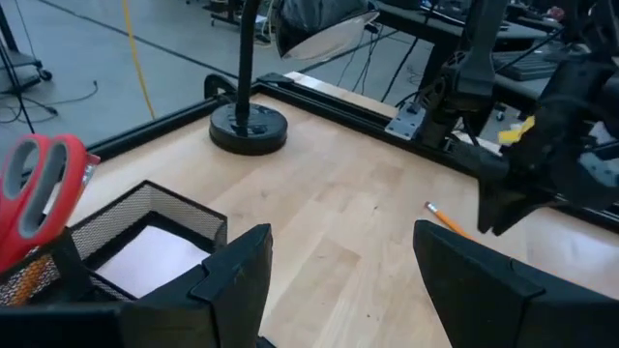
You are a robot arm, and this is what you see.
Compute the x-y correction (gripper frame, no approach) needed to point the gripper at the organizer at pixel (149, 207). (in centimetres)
left: 18.8, then down: 9.1
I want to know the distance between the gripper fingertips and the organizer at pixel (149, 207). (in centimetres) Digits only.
29.7
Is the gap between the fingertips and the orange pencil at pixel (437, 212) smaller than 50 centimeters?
yes
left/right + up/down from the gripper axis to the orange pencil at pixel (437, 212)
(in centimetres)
right: 16.7, then down: 14.2
